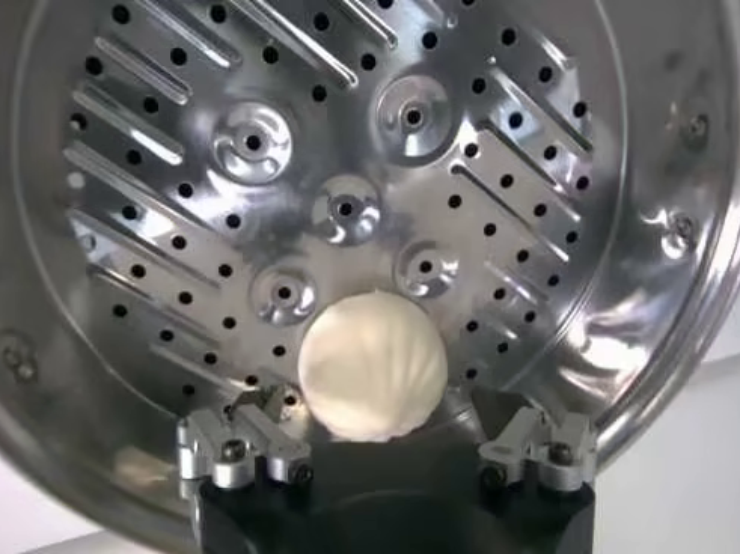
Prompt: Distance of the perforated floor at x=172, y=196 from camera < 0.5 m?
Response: yes

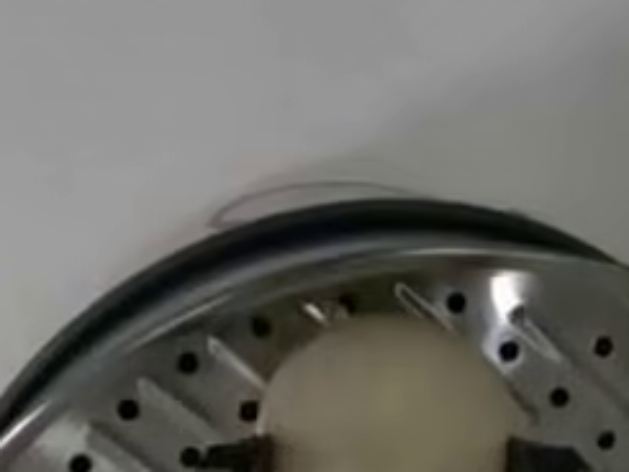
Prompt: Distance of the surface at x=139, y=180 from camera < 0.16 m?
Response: no

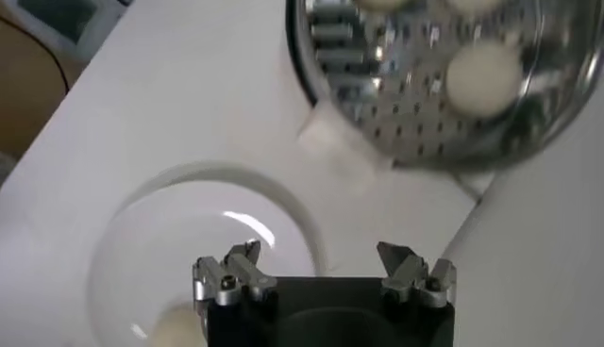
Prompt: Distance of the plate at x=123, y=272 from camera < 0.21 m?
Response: no

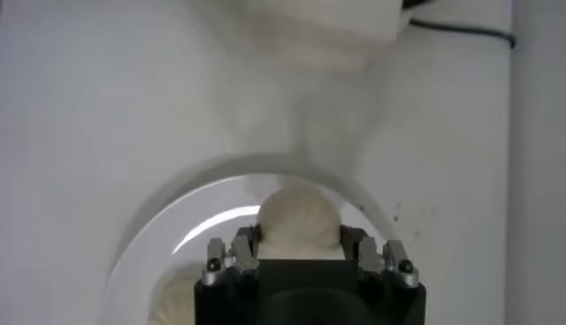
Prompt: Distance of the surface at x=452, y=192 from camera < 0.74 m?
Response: yes

